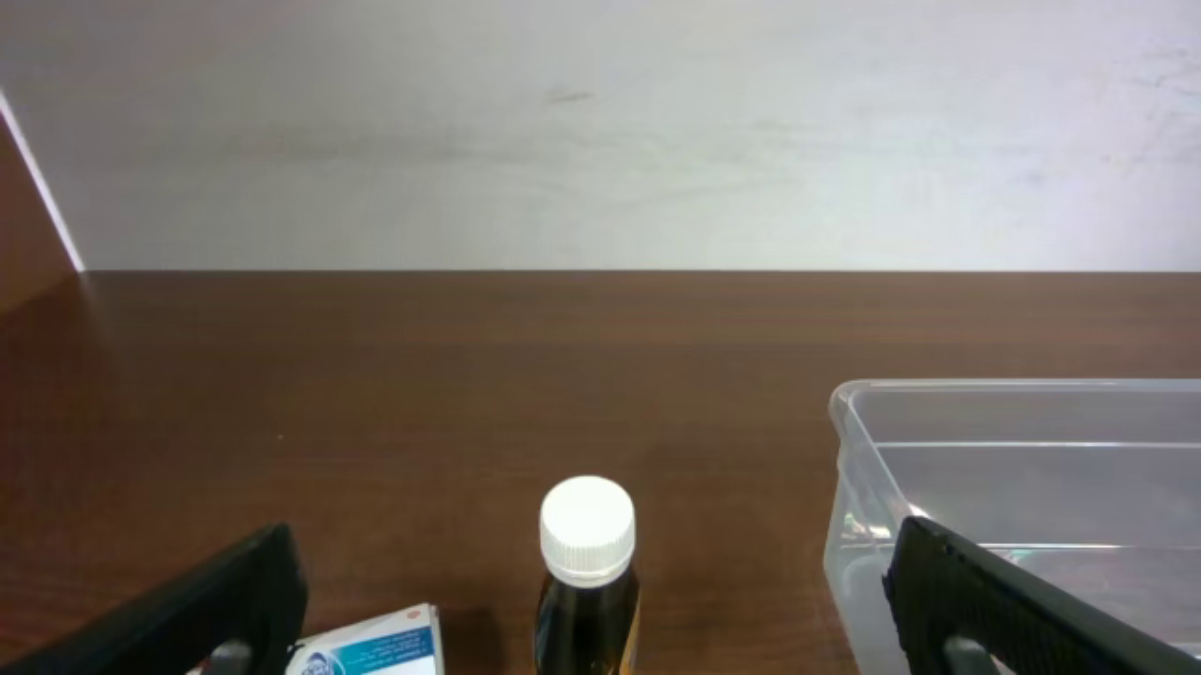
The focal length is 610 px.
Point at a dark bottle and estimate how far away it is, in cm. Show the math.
Position in the image: (586, 630)
Endpoints: (548, 575), (635, 575)
Span in pixels = 635 - 548 = 87 px
Physical span ≈ 2.7 cm
Depth = focal length * physical span / span in pixels = 610 * 2.7 / 87 = 18.9 cm
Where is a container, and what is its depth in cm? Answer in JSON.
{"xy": [1048, 465], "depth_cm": 28.3}
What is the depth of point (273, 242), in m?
0.62
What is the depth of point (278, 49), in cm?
52.7
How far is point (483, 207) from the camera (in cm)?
59.9
